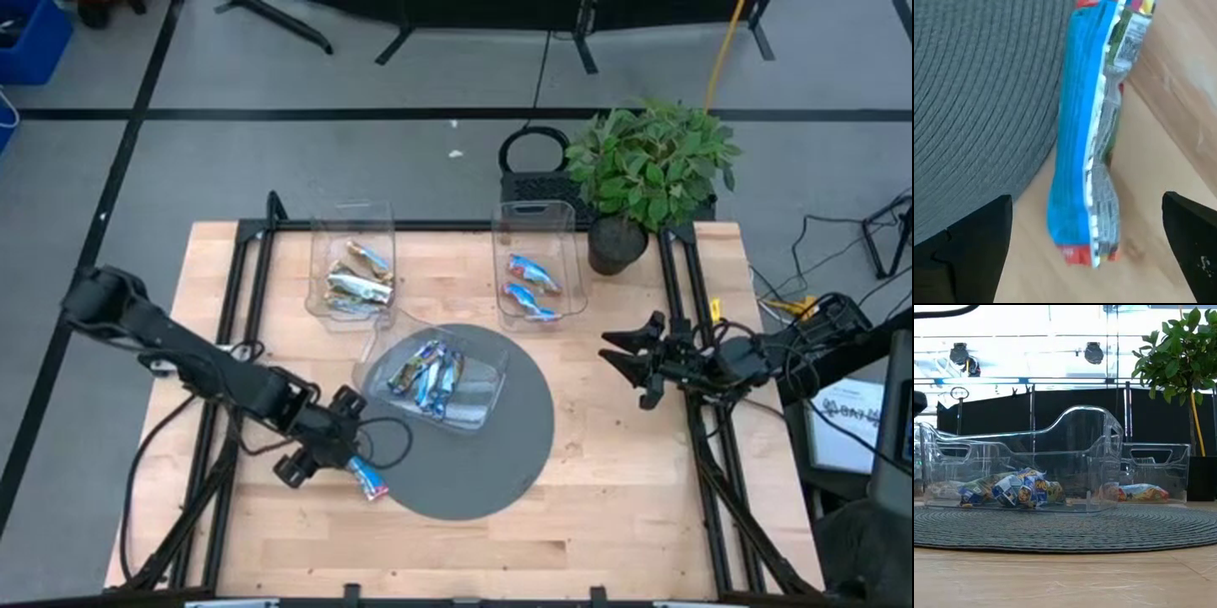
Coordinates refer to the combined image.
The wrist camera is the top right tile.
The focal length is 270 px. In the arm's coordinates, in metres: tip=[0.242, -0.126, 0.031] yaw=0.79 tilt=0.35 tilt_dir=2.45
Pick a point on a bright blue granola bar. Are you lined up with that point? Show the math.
Bright blue granola bar: at (1090, 143)
Going straight down, the gripper lands at: (1083, 197)
Offset right in the image ≈ 0.003 m
Offset up in the image ≈ 0.024 m
Image right, in the arm's axes = (cos(yaw), sin(yaw)) = (cos(0.79), sin(0.79)) = (0.704, 0.710)
Image up, in the arm's axes = (-sin(yaw), cos(yaw)) = (-0.710, 0.704)
Move = offset right × image right + offset up × image up = 0.003 × (0.704, 0.710) + 0.024 × (-0.710, 0.704) = (-0.015, 0.019) m
New position = tip + move = (0.242, -0.126) + (-0.015, 0.019) = (0.227, -0.107) m
Distance to move = √((-0.015)² + 0.019²) = 0.024 m
Lined up (within 0.02 m)? 0.024 ≥ 0.02, so no
